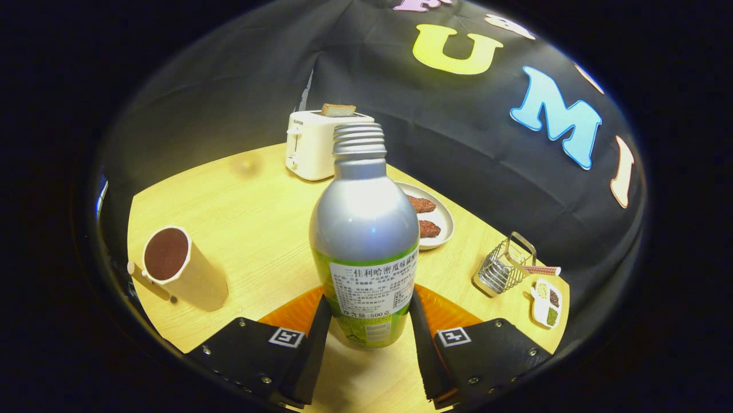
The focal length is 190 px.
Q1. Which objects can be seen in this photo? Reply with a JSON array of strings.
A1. ["bottle", "toaster", "bread", "cup", "plate of food", "wire basket", "small sauce tray", "table", "letters on dark cloth", "gripper"]

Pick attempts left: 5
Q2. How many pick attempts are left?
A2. There are 5 pick attempts left.

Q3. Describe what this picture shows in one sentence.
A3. A gripper is positioned around a bottle on a wooden table, with a toaster, a cup, a plate of food and a small wire basket nearby and colourful letters on a dark cloth behind.

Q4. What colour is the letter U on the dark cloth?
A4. Yellow

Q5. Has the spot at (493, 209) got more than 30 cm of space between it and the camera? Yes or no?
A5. Yes.

